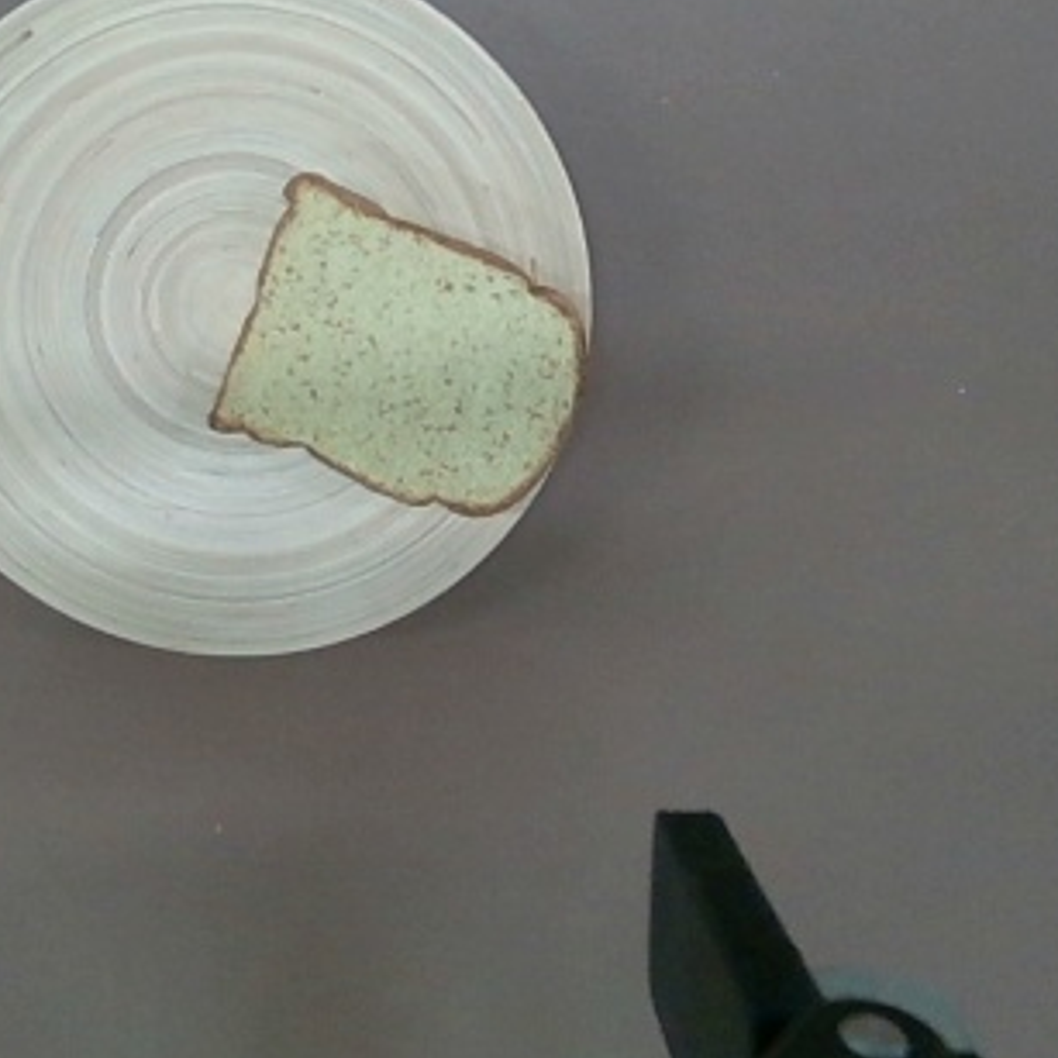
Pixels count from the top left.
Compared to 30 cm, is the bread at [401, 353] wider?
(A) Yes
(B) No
B
